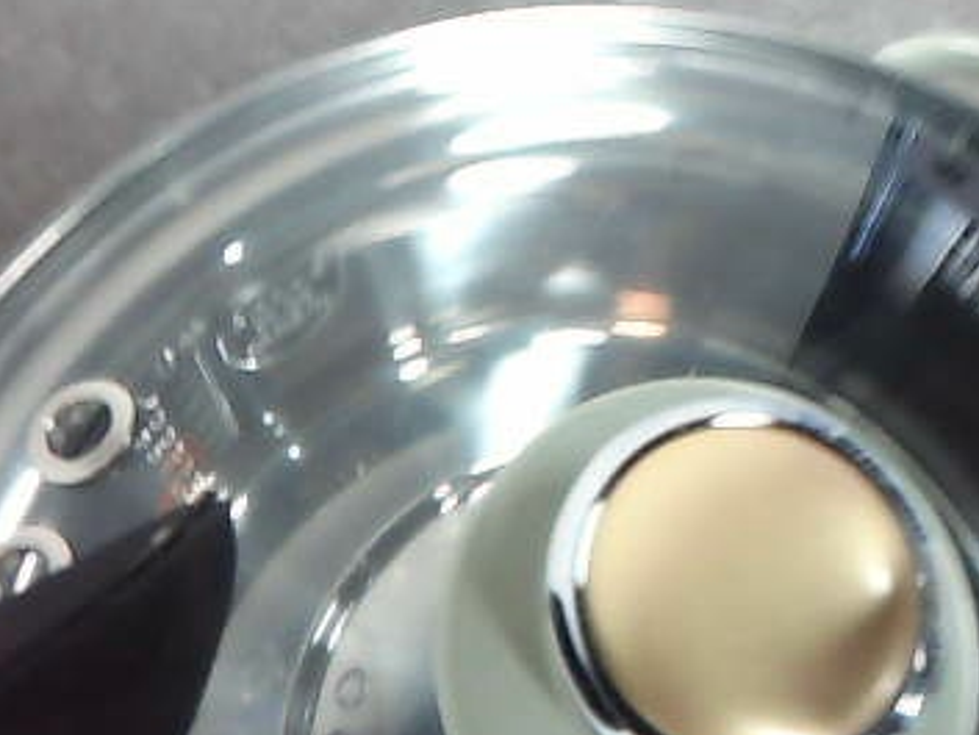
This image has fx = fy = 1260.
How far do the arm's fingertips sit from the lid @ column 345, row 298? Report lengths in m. 0.123
